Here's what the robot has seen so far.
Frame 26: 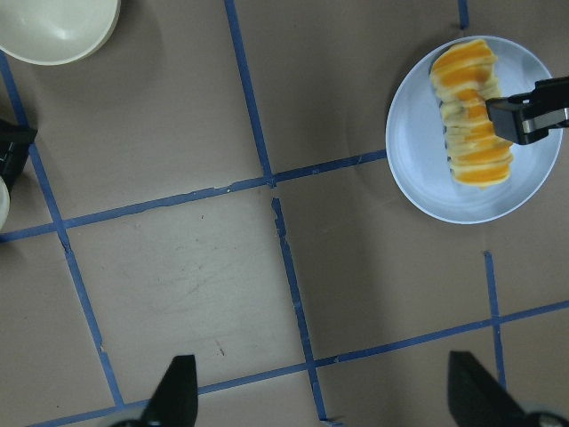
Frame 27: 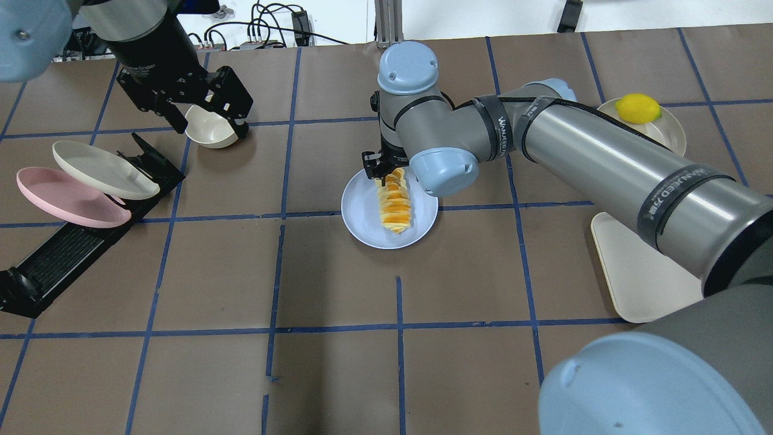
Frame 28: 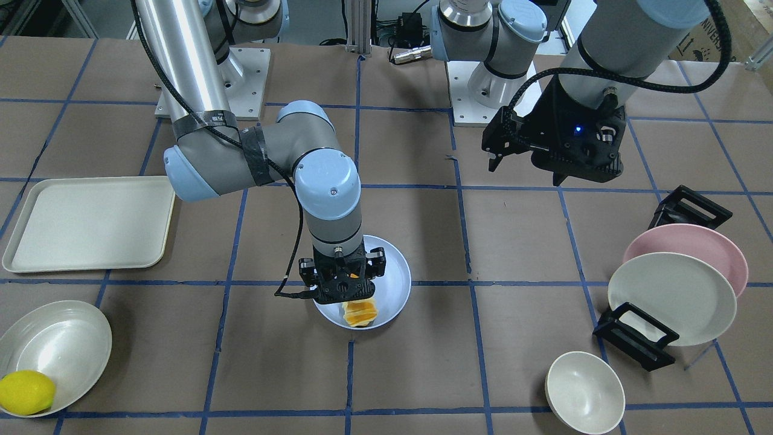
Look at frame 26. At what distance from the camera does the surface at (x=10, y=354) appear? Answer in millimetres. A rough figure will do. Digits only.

485

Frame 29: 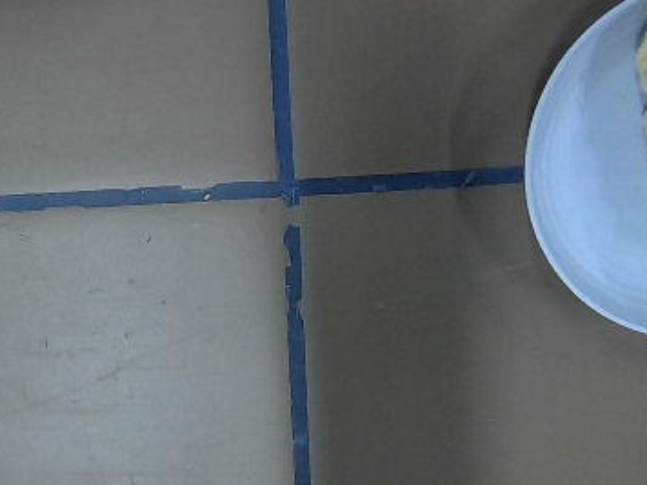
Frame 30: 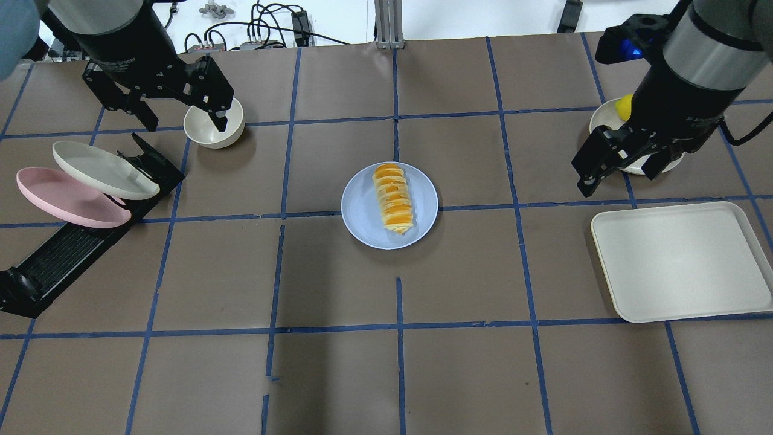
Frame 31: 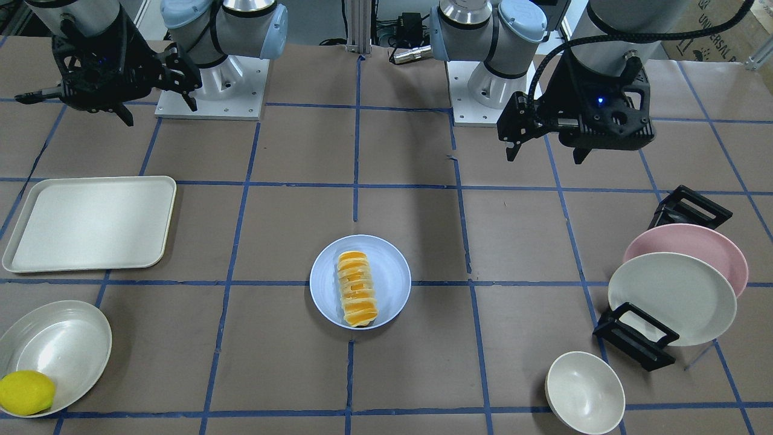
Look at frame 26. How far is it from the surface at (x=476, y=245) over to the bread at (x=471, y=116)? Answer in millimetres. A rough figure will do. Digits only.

163

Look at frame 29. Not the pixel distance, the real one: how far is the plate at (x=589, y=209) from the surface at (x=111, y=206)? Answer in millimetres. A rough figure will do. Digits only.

279

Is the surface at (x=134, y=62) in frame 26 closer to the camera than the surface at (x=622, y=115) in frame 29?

yes

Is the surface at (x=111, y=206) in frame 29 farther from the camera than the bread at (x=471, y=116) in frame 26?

yes

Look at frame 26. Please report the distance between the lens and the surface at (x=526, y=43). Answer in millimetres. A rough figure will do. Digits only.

456

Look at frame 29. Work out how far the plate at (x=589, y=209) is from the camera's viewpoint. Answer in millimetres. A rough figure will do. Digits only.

511

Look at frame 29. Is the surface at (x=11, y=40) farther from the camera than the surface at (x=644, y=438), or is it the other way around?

surface at (x=644, y=438)

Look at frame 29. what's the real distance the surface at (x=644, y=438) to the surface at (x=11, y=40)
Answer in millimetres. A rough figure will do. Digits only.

447

